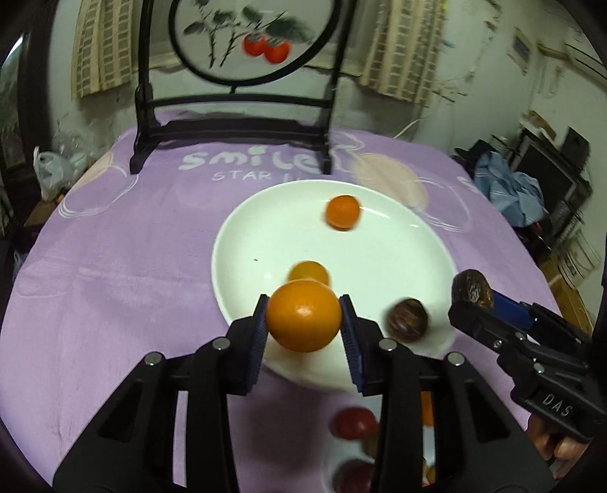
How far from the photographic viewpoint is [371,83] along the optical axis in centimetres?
74.9

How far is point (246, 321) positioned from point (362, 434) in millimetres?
125

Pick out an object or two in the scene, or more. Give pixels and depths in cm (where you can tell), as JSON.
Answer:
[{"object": "round painted screen", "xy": [250, 38]}, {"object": "orange kumquat", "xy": [304, 321], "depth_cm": 9.3}, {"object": "purple tablecloth", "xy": [132, 247], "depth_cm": 21.0}, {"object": "white plate", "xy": [398, 243], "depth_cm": 28.1}]

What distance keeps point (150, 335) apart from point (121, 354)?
0.04 meters

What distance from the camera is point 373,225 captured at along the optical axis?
0.976ft

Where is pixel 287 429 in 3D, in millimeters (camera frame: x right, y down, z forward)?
(-12, 141, 132)

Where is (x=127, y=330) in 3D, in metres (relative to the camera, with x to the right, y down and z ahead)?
(-0.156, 0.079, 0.151)

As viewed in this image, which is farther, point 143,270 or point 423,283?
point 423,283

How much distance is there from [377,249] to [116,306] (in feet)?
0.96

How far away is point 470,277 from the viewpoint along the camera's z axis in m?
0.12

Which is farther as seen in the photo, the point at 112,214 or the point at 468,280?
the point at 112,214

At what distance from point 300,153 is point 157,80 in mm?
866

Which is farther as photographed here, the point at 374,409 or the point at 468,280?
the point at 374,409

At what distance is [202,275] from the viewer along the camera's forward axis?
0.21m

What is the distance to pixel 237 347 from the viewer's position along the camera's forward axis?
3.04 inches

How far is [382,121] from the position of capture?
99.9 centimetres

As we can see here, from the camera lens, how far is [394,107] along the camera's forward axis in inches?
36.98

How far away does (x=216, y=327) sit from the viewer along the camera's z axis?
0.585 ft
